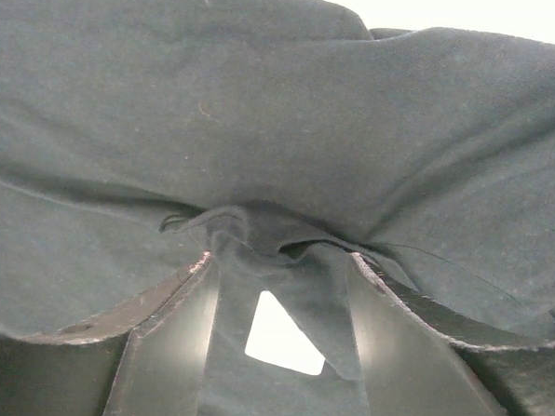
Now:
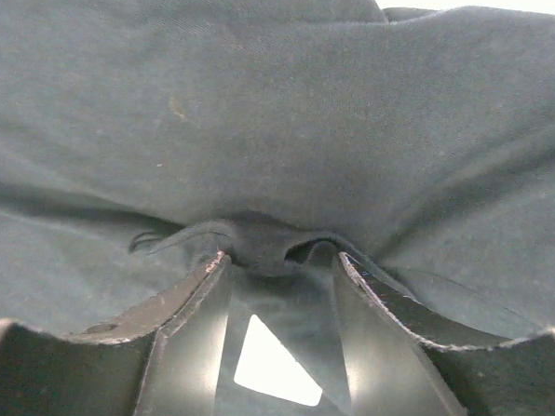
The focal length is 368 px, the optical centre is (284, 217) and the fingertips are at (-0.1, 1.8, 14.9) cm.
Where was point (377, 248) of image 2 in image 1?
[369, 227]
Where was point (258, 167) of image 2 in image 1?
[270, 158]
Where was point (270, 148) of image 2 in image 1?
[280, 141]
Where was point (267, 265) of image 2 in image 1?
[273, 249]
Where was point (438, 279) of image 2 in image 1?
[421, 253]
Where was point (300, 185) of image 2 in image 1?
[305, 172]
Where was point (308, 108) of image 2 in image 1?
[311, 108]
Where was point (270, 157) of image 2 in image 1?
[280, 149]
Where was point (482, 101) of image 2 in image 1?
[450, 102]
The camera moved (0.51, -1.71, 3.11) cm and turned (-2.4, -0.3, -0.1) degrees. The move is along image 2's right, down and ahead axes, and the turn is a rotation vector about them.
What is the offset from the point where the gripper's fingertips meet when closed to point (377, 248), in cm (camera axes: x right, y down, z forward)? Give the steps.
In image 1: (369, 227)
Lens distortion: small
With the camera's turn undone = (369, 227) rotated by (2.4, 0.3, 0.1) degrees = (371, 212)
Disparity in y = 212 − 248 = -36 px
Pixels from centre = 212 − 217 = -5 px
Depth = (focal length × move down − pixels from centre × move ahead) / disparity = (368 × (-1.71) − (-5) × 3.11) / (-36) = (-629.28 − (-15.55)) / (-36) = -613.73 / (-36) = 17.0 cm
Right of the camera = (x − centre x) × depth / focal length = (377 − 284) × 17.0 / 368 = 4.3 cm
Down from the camera = (y − centre y) × depth / focal length = (248 − 217) × 17.0 / 368 = 1.4 cm
Offset = (right, down, depth) − fingertips = (4.3, 1.4, 17.0) − (-0.1, 1.8, 14.9) = (4.4, -0.4, 2.1) cm
Between the fingers? no
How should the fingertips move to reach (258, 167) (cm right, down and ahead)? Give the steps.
In image 1: (270, 158)
Lens distortion: small
With the camera's turn undone = (270, 158) rotated by (2.4, 0.3, 0.1) degrees = (272, 142)
Disparity in y = 142 − 167 = -25 px
Pixels from centre = 142 − 217 = -75 px
Depth = (focal length × move down − pixels from centre × move ahead) / disparity = (368 × (-1.71) − (-75) × 3.11) / (-25) = (-629.28 − (-233.25)) / (-25) = -396.03 / (-25) = 15.8 cm
Right of the camera = (x − centre x) × depth / focal length = (258 − 284) × 15.8 / 368 = -1.1 cm
Down from the camera = (y − centre y) × depth / focal length = (167 − 217) × 15.8 / 368 = -2.1 cm
Offset = (right, down, depth) − fingertips = (-1.1, -2.1, 15.8) − (-0.1, 1.8, 14.9) = (-1.0, -3.9, 0.9) cm
Between the fingers? no
